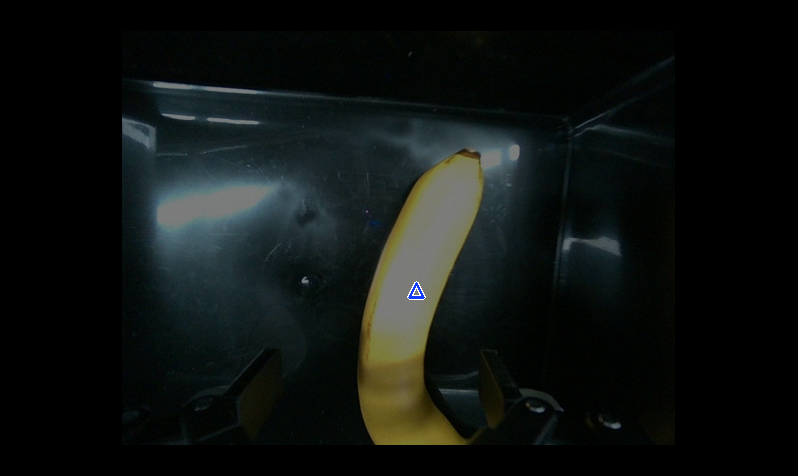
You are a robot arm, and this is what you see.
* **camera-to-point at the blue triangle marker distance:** 16.1 cm
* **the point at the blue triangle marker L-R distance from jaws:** 1.8 cm right
